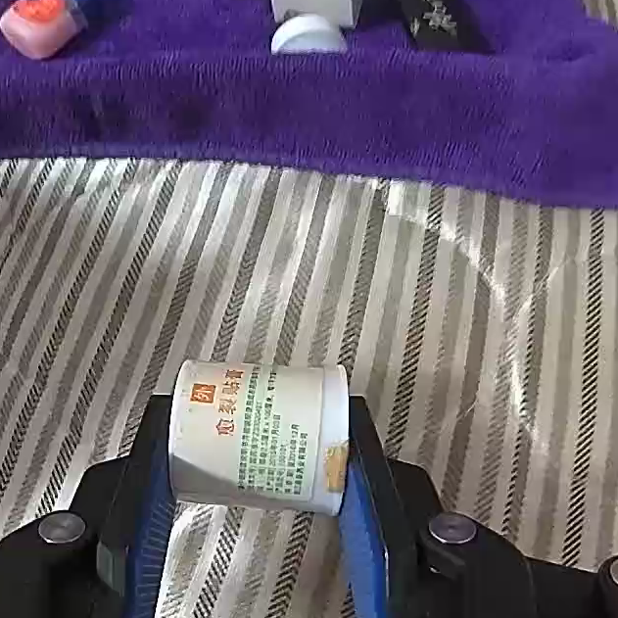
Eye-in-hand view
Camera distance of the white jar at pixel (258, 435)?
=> 100 millimeters
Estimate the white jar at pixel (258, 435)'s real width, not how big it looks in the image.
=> 31 millimeters
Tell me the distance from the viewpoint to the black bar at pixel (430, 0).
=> 186 millimeters
